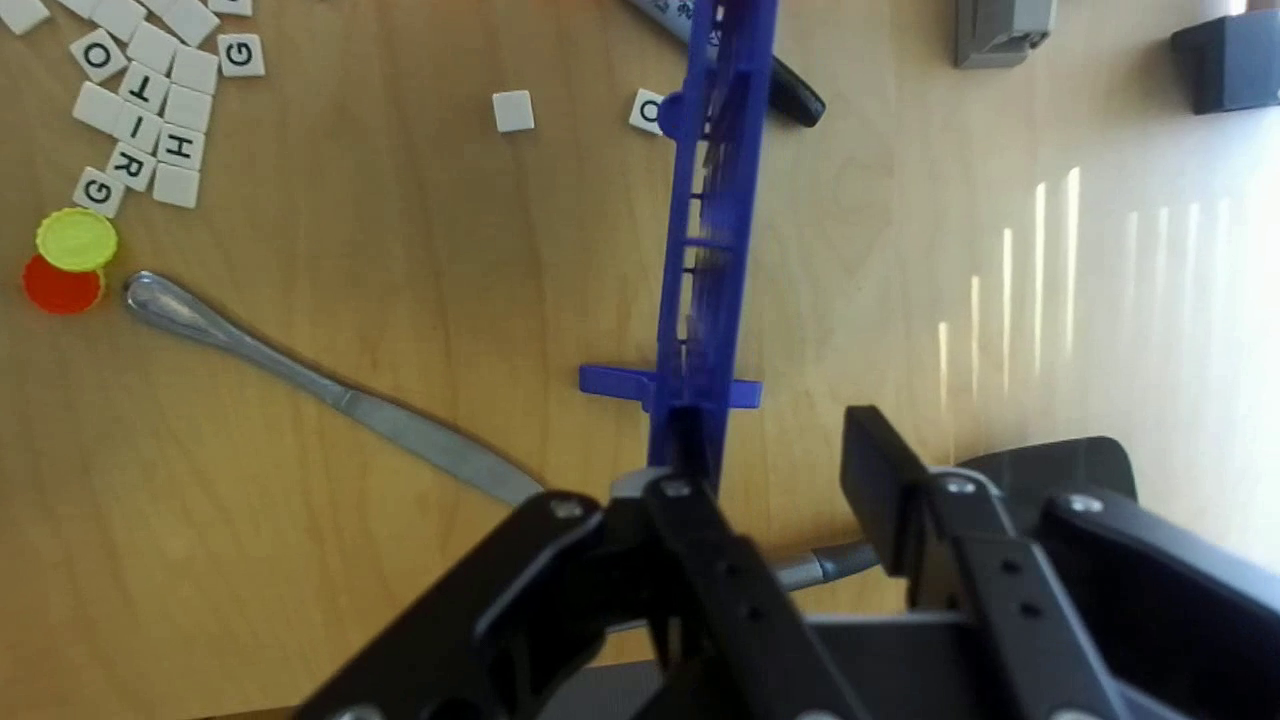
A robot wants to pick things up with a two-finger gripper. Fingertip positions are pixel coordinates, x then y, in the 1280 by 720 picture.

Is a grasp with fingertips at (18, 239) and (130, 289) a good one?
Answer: Yes

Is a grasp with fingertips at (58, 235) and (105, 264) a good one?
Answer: No

